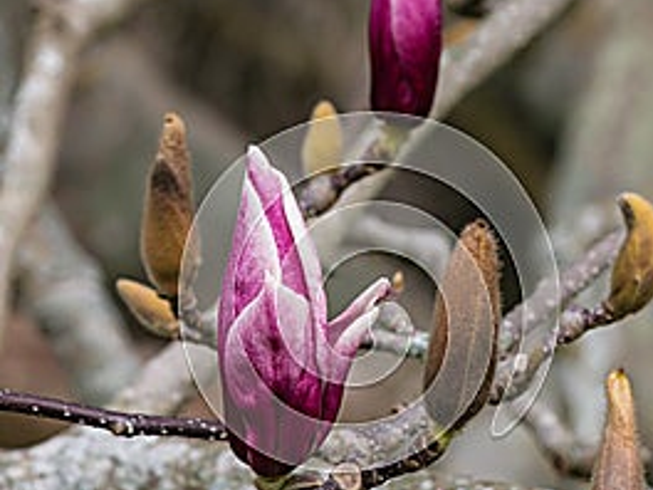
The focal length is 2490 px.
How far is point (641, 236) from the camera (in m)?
0.547
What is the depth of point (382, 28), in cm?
57.2
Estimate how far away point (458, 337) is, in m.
0.496
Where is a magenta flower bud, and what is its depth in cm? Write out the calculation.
Pixel: (280, 330)
Edge pixels: (258, 149), (288, 471)
Span in the image = √((288 − 258)² + (471 − 149)²) = 323 px
Real span ≈ 6.2 cm
Distance from the camera = focal length × real span ÷ span in the image = 2490 × 6.2 ÷ 323 = 47.8 cm
